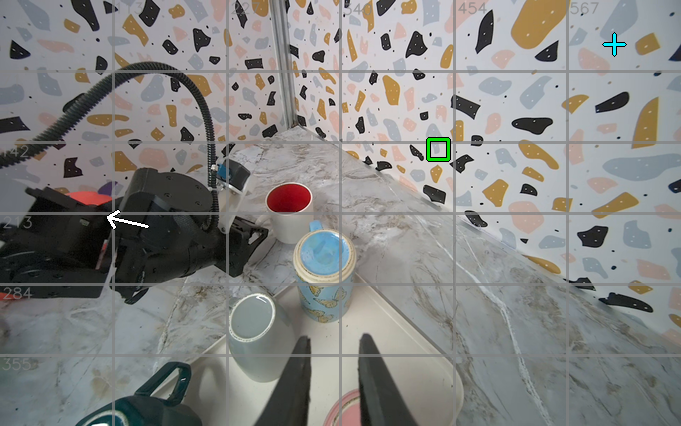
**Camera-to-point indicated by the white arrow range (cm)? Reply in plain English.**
Depth: 24.6 centimetres.

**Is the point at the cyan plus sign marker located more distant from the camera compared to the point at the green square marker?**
No

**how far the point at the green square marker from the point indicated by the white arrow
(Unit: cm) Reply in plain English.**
I get 54.5 centimetres.

